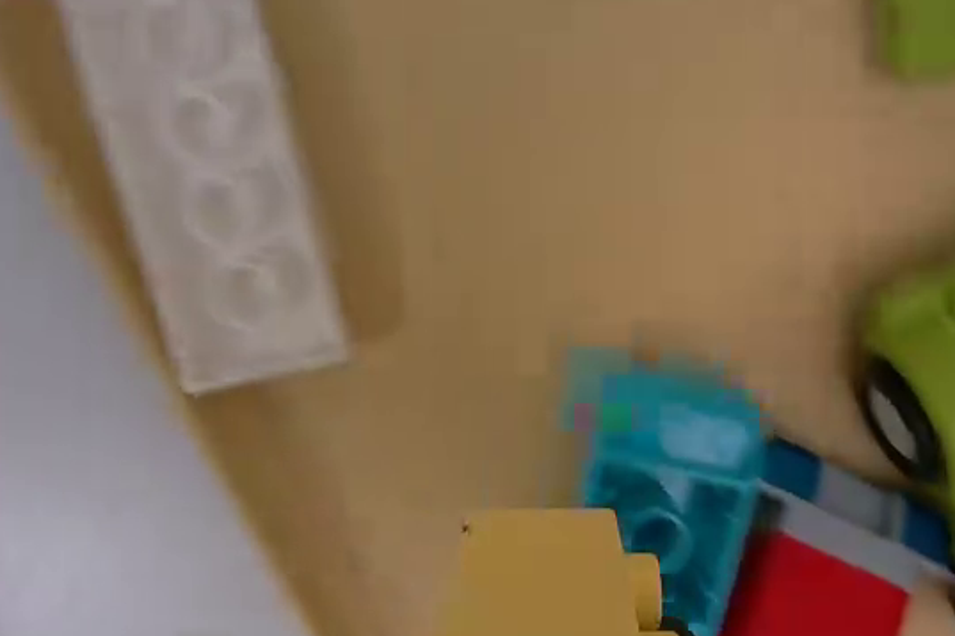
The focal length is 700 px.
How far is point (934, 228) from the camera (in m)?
0.15
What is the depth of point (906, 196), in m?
0.15
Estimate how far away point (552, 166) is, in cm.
14.6
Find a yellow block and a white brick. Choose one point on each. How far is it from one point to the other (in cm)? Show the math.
Yellow block: pixel (536, 633), depth ~ 6.3 cm
White brick: pixel (208, 173), depth ~ 13.3 cm
Gap across the image ~ 9.3 cm
Depth gap = 13.3 - 6.3 = 7.0 cm
Straight-line distance = sqrt(gap across the image**2 + depth gap**2) = sqrt(9.3**2 + 7.0**2) = 11.6 cm
